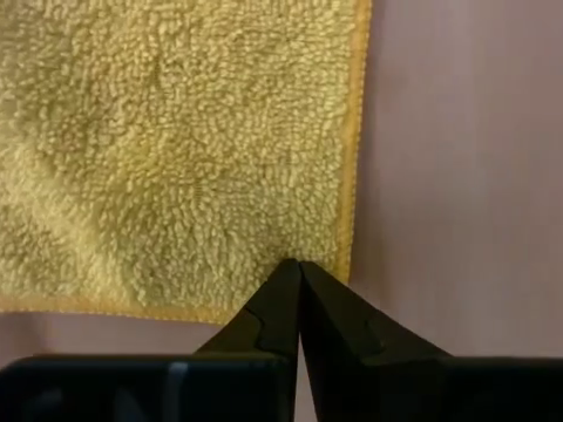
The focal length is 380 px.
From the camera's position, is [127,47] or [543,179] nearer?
[127,47]

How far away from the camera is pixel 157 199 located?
96mm

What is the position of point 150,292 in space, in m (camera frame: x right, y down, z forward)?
(-0.034, 0.021, 0.098)

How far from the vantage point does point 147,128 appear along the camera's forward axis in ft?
0.308

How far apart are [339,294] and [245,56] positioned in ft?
0.201

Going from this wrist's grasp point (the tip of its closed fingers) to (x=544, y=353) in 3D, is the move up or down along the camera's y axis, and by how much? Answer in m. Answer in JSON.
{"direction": "down", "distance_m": 0.025}

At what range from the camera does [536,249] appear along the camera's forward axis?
11.4 centimetres

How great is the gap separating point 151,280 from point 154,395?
68 millimetres

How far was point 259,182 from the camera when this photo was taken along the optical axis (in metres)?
0.099

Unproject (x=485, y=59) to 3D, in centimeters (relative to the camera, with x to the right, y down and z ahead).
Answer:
(5.4, -4.0, 10.2)

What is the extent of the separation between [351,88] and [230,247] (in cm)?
5.1

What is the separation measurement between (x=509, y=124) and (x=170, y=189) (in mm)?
94

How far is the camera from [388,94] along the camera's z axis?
0.099 m

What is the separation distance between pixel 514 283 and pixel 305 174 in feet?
0.237

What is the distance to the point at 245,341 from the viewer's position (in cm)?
6.1

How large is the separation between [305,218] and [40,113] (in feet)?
0.230

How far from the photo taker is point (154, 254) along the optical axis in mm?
97

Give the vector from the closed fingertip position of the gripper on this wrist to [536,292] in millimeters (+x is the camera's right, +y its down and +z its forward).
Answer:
(71, 5, 7)

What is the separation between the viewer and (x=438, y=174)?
105 mm

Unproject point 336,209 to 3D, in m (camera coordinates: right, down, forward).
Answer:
(0.014, 0.000, 0.101)

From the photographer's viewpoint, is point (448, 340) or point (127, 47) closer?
point (127, 47)

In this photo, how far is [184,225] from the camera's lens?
3.84 inches

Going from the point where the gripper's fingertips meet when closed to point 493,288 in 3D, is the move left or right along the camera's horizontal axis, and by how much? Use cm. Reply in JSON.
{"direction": "right", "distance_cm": 5.6}

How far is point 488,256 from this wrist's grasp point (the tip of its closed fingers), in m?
0.054
